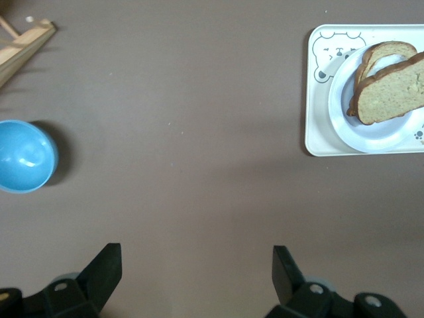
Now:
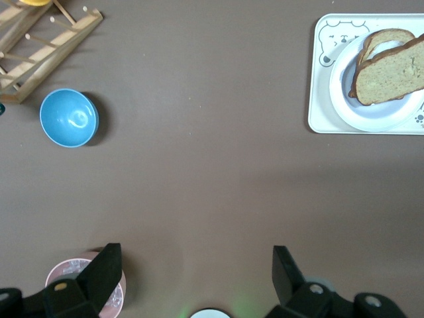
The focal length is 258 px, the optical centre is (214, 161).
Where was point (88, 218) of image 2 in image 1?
[51, 273]
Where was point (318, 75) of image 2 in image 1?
[313, 92]
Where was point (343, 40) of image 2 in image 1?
[338, 53]
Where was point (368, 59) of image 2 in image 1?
[370, 75]
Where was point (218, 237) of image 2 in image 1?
[211, 279]
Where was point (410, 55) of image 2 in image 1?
[415, 71]
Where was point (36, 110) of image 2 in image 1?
out of view
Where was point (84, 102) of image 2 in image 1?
[37, 134]
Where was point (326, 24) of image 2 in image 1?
[320, 35]
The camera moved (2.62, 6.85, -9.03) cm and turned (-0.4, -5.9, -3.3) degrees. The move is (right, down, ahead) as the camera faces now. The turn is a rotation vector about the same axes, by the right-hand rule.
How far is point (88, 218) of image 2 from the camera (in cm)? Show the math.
Match in image 1: (51, 273)
Lens distortion: small
Corrected for the turn = (51, 273) rotated by (0.4, 5.9, 3.3) degrees = (81, 256)
Shift in y = 256 − 218 = 38 px
Pixels from centre = 256 − 161 = 95 px
Depth = (focal length × move down − pixels from centre × move ahead) ÷ shift = (258 × 6.85 − 95 × (-9.03)) ÷ 38 = (1767.3 − (-857.85)) ÷ 38 = 2625.15 ÷ 38 = 69.1 cm
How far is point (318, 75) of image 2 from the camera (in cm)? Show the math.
Match in image 1: (313, 92)
Lens distortion: small
Corrected for the turn = (313, 92) rotated by (0.4, 5.9, 3.3) degrees = (349, 94)
Shift in x = 349 − 318 = 31 px
Pixels from centre = 349 − 214 = 135 px
Depth = (focal length × move right − pixels from centre × move ahead) ÷ shift = (258 × 2.62 − 135 × (-9.03)) ÷ 31 = (675.96 − (-1219.05)) ÷ 31 = 1895.01 ÷ 31 = 61.1 cm
